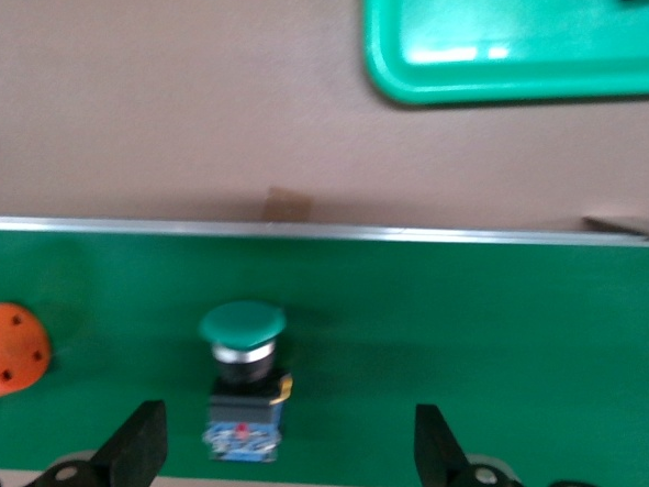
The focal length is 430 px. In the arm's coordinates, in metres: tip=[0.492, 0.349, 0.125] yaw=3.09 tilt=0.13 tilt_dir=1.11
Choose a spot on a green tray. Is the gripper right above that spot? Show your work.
Green tray: at (518, 50)
Where the gripper would land: (306, 346)
Gap right in the picture ≈ 0.120 m
Gap up in the picture ≈ 0.157 m
Picture right, in the arm's axes = (cos(yaw), sin(yaw)) = (cos(3.09), sin(3.09)) = (-0.999, 0.052)
Picture up, in the arm's axes = (-sin(yaw), cos(yaw)) = (-0.052, -0.999)
Move = gap right · picture right + gap up · picture up = 0.120 · (-0.999, 0.052) + 0.157 · (-0.052, -0.999) = (-0.128, -0.151) m
Target = tip + move = (0.492, 0.349) + (-0.128, -0.151) = (0.364, 0.198) m
Length of the move = √((-0.128)² + (-0.151)²) = 0.198 m
Lined up (within 0.02 m)? 0.198 ≥ 0.02, so no
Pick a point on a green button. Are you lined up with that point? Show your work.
Green button: at (244, 380)
Where the gripper would land: (306, 346)
Gap right in the picture ≈ -0.029 m
Gap up in the picture ≈ -0.007 m
Picture right, in the arm's axes = (cos(yaw), sin(yaw)) = (cos(3.09), sin(3.09)) = (-0.999, 0.052)
Picture up, in the arm's axes = (-sin(yaw), cos(yaw)) = (-0.052, -0.999)
Move = gap right · picture right + gap up · picture up = -0.029 · (-0.999, 0.052) + (-0.007) · (-0.052, -0.999) = (0.029, 0.005) m
Target = tip + move = (0.492, 0.349) + (0.029, 0.005) = (0.521, 0.354) m
Length of the move = √(0.029² + 0.005²) = 0.029 m
Lined up (within 0.02 m)? 0.029 ≥ 0.02, so no
